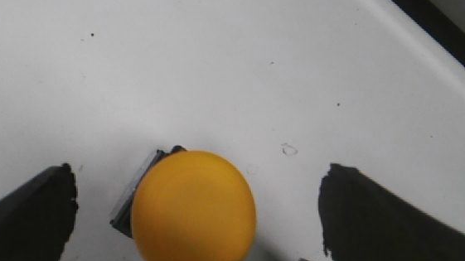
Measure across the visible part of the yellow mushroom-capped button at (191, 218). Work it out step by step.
Physical size ≈ 3.8 cm
Endpoints: (132, 218), (255, 218)
Apparent size = 255 − 132 = 123 px
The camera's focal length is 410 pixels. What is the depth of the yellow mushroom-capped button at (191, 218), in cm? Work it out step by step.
Depth = focal length × physical size / apparent size = 410 × 3.8 / 123 = 12.7 cm
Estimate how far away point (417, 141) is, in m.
0.236
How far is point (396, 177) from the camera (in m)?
0.228
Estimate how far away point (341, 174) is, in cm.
10.7
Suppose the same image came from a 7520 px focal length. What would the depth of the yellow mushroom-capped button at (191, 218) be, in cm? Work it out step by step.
Depth = focal length × physical size / apparent size = 7520 × 3.8 / 123 = 232.3 cm
